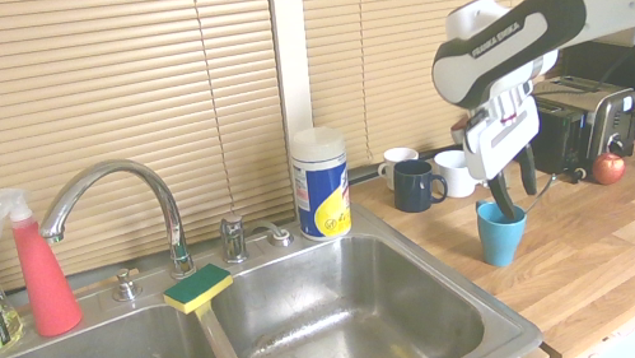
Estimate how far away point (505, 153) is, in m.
0.811
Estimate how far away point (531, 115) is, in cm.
87.2
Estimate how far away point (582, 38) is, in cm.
52.9
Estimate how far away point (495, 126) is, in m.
0.793
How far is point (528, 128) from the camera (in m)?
0.864
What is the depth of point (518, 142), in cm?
83.9
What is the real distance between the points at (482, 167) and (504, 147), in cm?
6.6
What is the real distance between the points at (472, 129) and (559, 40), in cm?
26.0
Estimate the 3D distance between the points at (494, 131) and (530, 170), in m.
0.141
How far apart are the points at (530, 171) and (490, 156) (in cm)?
14.5
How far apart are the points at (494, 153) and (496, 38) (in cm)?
24.4
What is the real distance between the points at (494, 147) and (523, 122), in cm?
10.4
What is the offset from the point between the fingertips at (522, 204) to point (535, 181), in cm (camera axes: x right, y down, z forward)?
2.6, -3.9, 1.1
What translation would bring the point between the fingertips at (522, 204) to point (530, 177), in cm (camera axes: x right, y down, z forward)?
1.8, -4.6, 1.3
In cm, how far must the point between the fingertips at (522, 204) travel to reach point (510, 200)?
5.9
